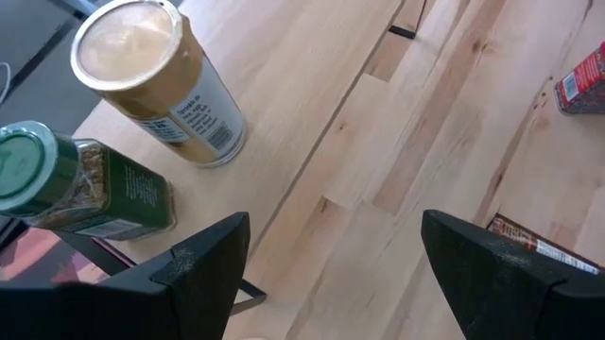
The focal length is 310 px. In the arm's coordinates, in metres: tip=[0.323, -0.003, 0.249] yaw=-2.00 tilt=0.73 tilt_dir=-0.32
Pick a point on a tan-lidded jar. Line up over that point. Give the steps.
Tan-lidded jar: pixel (156, 79)
Where the gripper would land: (336, 271)
Error right in the image ~ -0.079 m
Error up in the image ~ 0.070 m
Image right, in the arm's axes = (cos(yaw), sin(yaw)) = (cos(-2.00), sin(-2.00)) = (-0.416, -0.909)
Image up, in the arm's axes = (-sin(yaw), cos(yaw)) = (0.909, -0.416)
Move = error right * image right + error up * image up = -0.079 * (-0.416, -0.909) + 0.070 * (0.909, -0.416) = (0.096, 0.043) m
Goal = tip + move = (0.323, -0.003) + (0.096, 0.043) = (0.419, 0.040) m
Length of the move = sqrt(0.096**2 + 0.043**2) = 0.105 m
Lined up to begin with (within 0.02 m)? 0.105 >= 0.02, so no
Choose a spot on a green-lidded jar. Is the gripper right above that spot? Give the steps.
Green-lidded jar: pixel (71, 190)
Where the gripper would land: (336, 271)
Error right in the image ~ -0.125 m
Error up in the image ~ 0.024 m
Image right, in the arm's axes = (cos(yaw), sin(yaw)) = (cos(-2.00), sin(-2.00)) = (-0.416, -0.909)
Image up, in the arm's axes = (-sin(yaw), cos(yaw)) = (0.909, -0.416)
Move = error right * image right + error up * image up = -0.125 * (-0.416, -0.909) + 0.024 * (0.909, -0.416) = (0.074, 0.104) m
Goal = tip + move = (0.323, -0.003) + (0.074, 0.104) = (0.397, 0.101) m
Length of the move = sqrt(0.074**2 + 0.104**2) = 0.128 m
Lined up (within 0.02 m)? 0.128 >= 0.02, so no
